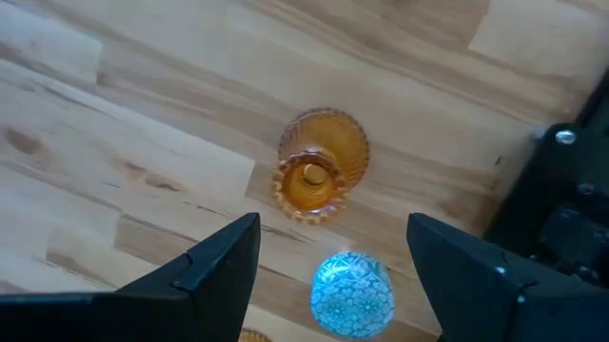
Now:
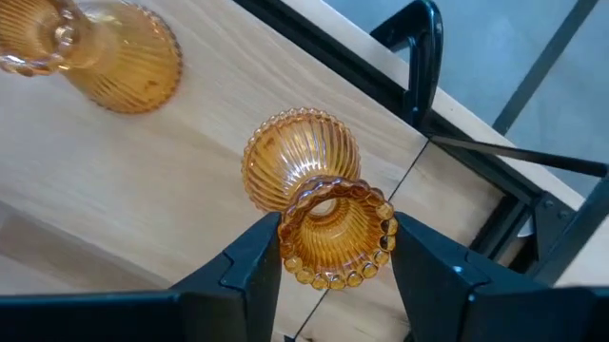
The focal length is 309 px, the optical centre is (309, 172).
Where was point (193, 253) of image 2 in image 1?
out of view
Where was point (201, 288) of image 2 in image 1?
on the gripper
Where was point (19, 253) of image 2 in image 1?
out of view
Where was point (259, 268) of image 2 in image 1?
on the gripper
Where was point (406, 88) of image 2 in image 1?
out of view
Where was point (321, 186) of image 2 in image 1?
moved
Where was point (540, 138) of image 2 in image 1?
out of view
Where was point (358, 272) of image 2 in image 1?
moved
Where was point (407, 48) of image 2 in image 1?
out of view
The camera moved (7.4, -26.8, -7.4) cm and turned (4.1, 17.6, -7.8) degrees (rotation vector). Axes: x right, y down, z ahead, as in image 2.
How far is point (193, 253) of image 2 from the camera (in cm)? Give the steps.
In image 1: out of view, so can't triangulate
Estimated depth ≈ 22.8 cm
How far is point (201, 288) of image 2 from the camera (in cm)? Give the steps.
In image 1: it moves with the camera, so can't triangulate
Estimated depth ≈ 5.8 cm
